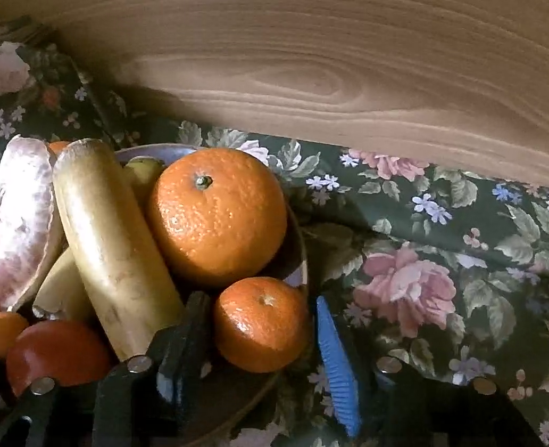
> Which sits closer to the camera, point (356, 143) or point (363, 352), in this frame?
point (363, 352)
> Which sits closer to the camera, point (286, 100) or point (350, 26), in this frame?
point (350, 26)
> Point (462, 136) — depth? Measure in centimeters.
about 20.4 centimeters
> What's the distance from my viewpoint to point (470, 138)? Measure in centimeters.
about 20.2 centimeters
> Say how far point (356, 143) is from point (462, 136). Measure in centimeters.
about 8.1 centimeters
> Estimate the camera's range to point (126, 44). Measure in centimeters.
about 22.2 centimeters
